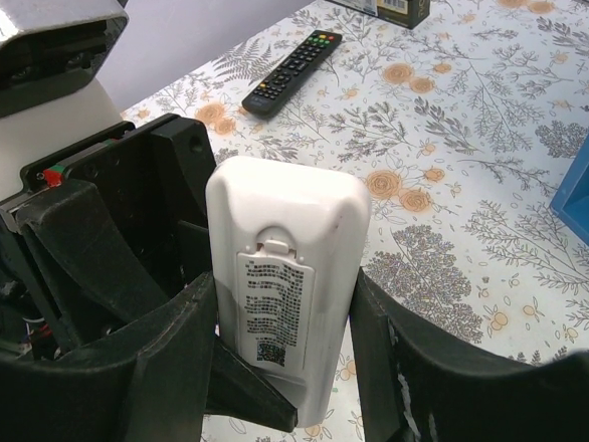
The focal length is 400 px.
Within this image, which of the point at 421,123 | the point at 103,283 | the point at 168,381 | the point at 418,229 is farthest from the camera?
the point at 421,123

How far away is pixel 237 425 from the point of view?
33.6 centimetres

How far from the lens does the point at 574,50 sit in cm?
47.7

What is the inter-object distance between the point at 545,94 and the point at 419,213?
0.694ft

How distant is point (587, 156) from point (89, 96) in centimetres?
34.4

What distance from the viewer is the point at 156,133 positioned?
153 millimetres

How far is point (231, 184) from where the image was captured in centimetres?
10.9

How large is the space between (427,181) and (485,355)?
373 mm

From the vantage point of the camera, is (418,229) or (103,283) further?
(418,229)

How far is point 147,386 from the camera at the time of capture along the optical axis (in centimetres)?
7.3

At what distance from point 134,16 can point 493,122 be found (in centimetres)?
50.9

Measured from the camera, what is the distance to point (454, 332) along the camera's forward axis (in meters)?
0.337

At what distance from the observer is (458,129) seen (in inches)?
17.83

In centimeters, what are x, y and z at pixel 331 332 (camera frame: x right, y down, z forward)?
(1.2, 3.7, 13.2)

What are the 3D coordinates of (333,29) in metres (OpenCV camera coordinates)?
(0.059, -0.293, 0.610)

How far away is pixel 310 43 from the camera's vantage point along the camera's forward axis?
0.576 metres

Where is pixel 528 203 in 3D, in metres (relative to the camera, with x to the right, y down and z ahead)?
(0.228, -0.017, 0.386)

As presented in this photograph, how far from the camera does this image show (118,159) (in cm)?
14.3

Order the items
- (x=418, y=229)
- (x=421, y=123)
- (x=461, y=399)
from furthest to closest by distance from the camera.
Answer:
(x=421, y=123) → (x=418, y=229) → (x=461, y=399)

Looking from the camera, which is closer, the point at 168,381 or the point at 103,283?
the point at 168,381

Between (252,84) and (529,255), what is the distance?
16.68 inches

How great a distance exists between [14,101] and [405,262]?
0.336m

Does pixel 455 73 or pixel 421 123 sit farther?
pixel 455 73
